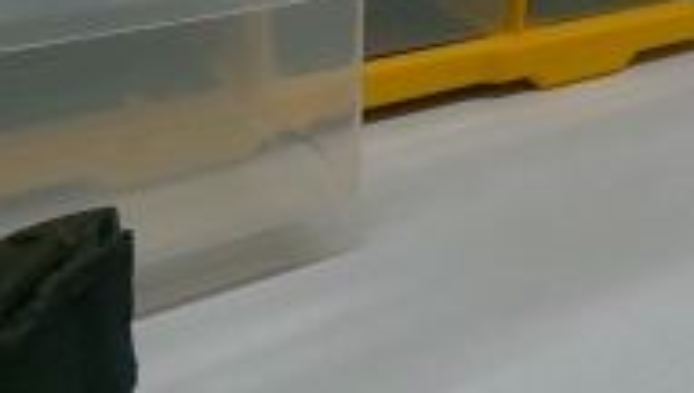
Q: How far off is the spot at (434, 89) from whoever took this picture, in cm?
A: Approximately 32.8 cm.
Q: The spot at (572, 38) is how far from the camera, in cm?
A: Approximately 34.3 cm.
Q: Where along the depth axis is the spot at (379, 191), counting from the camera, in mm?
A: Approximately 279 mm.
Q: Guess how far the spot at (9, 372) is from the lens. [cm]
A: Approximately 7.3 cm.
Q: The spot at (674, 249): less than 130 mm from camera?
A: No.
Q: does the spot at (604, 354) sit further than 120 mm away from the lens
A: Yes.
